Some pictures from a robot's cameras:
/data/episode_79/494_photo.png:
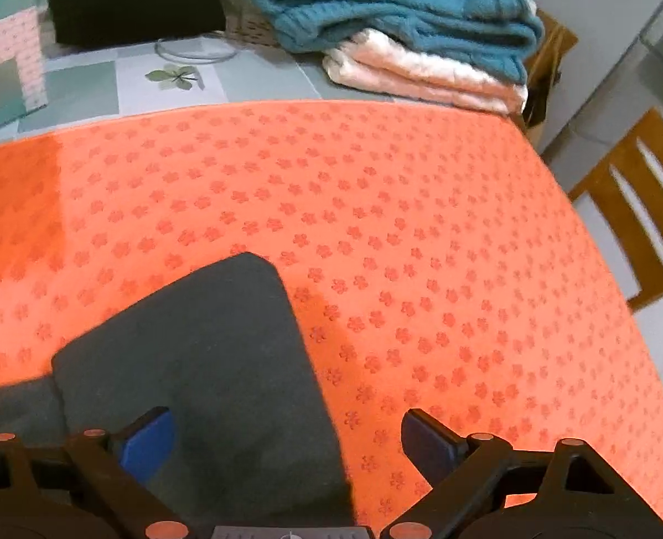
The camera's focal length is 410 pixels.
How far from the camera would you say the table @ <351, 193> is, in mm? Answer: 359 millimeters
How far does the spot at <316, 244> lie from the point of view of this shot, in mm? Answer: 312 millimeters
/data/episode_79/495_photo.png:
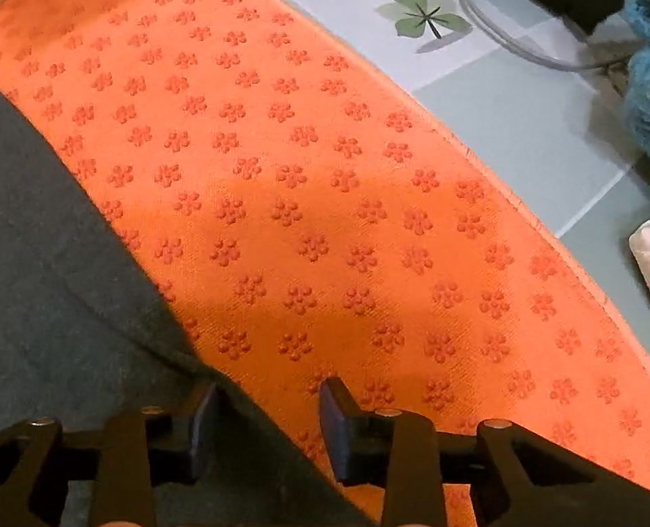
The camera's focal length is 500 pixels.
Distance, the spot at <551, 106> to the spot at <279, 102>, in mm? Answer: 140 millimeters
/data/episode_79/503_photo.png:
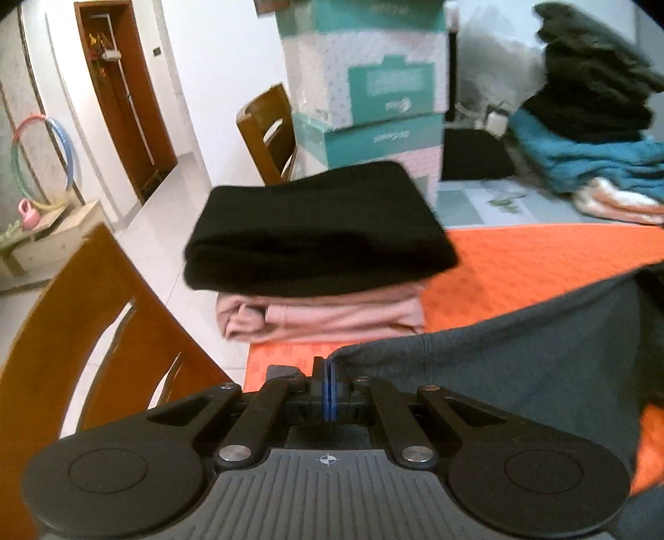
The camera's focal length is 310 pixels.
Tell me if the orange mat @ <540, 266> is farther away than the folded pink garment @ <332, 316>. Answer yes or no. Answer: yes
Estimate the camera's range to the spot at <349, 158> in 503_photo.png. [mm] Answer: 318 millimeters
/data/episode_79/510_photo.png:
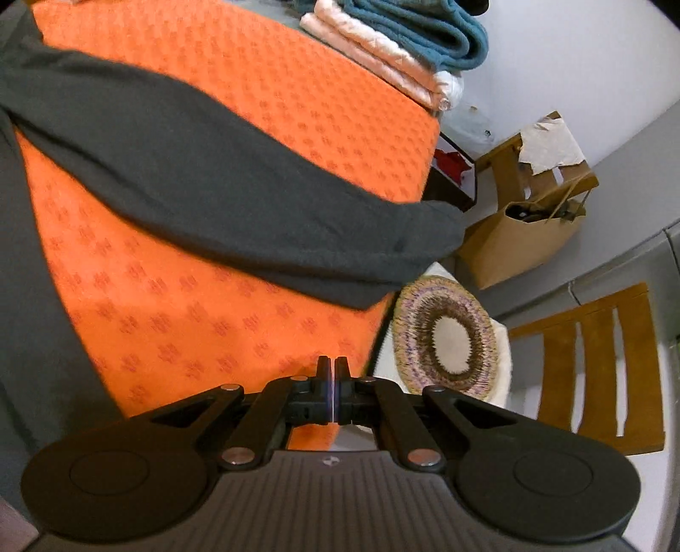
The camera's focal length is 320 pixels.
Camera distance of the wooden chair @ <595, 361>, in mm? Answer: 529 millimeters
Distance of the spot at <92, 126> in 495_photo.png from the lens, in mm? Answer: 210 millimeters
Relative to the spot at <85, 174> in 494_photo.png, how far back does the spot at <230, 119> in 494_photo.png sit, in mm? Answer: 90 millimeters
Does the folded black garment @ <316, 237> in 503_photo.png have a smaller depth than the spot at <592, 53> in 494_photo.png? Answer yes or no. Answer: yes
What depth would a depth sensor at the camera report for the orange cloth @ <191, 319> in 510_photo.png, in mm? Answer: 164 millimeters
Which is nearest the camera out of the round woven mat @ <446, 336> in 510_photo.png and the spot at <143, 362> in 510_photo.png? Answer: the spot at <143, 362> in 510_photo.png
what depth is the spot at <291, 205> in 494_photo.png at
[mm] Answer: 327 millimeters
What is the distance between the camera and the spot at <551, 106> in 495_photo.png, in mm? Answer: 234 millimeters
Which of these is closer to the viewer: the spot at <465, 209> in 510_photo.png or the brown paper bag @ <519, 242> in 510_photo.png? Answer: the brown paper bag @ <519, 242> in 510_photo.png
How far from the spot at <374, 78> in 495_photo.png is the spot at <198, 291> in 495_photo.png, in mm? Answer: 131 millimeters
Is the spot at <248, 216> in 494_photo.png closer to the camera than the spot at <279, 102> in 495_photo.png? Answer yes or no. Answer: no
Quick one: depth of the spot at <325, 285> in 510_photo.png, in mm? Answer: 207 millimeters
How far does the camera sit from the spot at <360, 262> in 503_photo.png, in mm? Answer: 239 millimeters
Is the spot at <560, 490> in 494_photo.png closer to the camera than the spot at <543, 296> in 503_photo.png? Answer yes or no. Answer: yes
